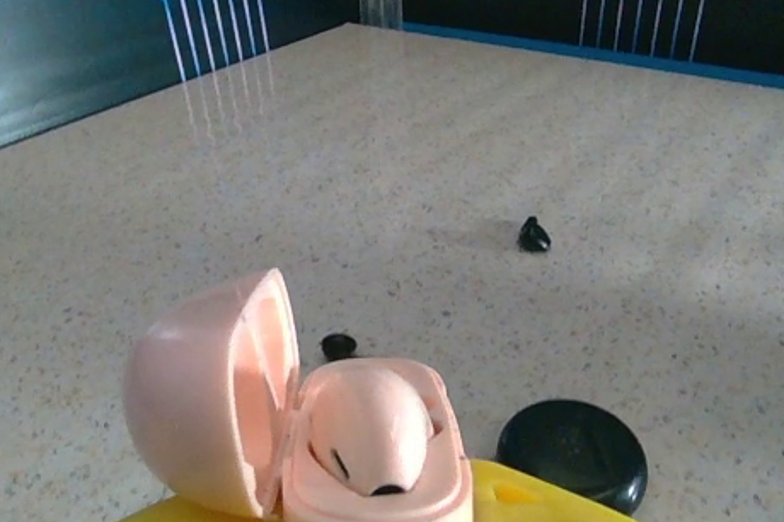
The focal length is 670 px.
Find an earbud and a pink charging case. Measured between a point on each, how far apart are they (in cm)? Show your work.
Earbud: pixel (368, 418), depth ≈ 6.9 cm
Pink charging case: pixel (219, 401), depth ≈ 6.1 cm
Difference across the image ≈ 1.4 cm
Depth difference = 6.9 − 6.1 = 0.8 cm
Distance = √(difference across the image² + depth difference²) = √(1.4² + 0.8²) = 1.6 cm
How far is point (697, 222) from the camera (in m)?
0.368
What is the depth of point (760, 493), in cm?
22.2
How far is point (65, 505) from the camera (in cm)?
23.7
